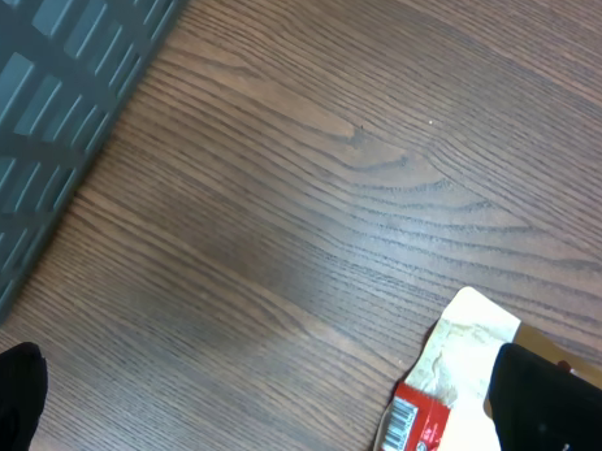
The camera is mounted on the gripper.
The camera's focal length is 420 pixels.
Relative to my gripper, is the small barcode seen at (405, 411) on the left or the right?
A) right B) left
A) right
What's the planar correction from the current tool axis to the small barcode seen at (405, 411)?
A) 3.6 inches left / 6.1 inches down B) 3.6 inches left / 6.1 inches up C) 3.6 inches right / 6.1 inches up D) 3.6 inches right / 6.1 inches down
D) 3.6 inches right / 6.1 inches down
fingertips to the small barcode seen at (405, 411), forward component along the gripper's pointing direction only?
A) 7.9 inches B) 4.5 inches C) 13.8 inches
B) 4.5 inches
